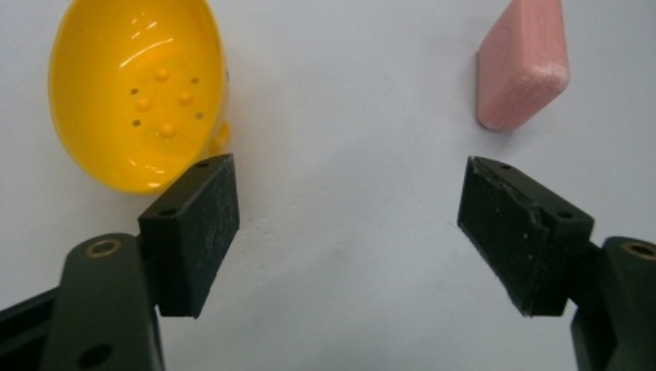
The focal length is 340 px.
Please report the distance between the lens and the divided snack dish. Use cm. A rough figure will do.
No divided snack dish in view, so I can't say.
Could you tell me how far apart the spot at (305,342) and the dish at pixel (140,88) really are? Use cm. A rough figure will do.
The vector from the spot at (305,342) to the dish at pixel (140,88) has a length of 16 cm.
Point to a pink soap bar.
(523,65)
